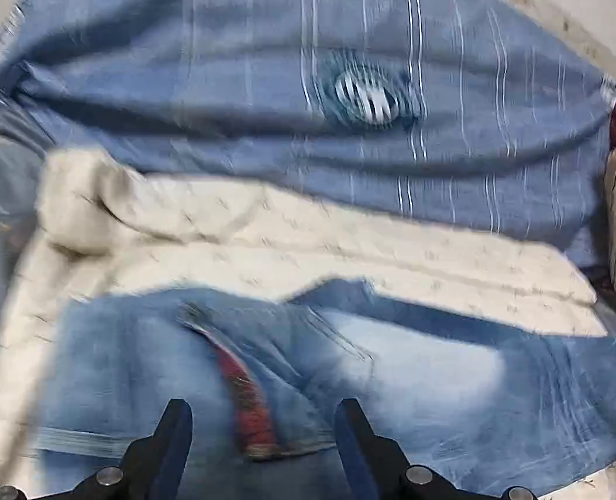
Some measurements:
1. Quick one: the spot at (254, 183) or the spot at (221, 486), which is farther out from the camera?
The spot at (254, 183)
2. Would the spot at (557, 364) be more than 0.2 m from the camera in this shot? Reply YES or NO.
YES
3. Give the pixel coordinates of the red strip.
(244, 399)
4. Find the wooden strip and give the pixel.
The camera can't see the wooden strip from here.
5. Could you work out the distance between the cream patterned sheet at (379, 253) and the spot at (434, 448)?
0.230 m
